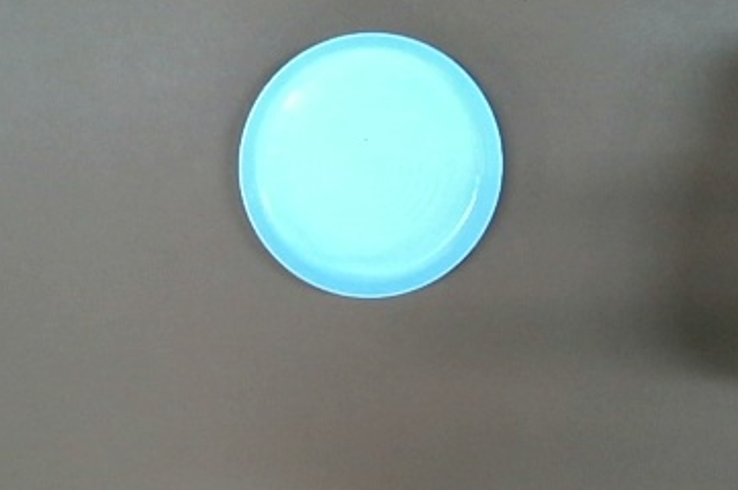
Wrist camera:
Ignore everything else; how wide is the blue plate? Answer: ~186 millimeters
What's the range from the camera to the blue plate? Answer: ~568 millimeters
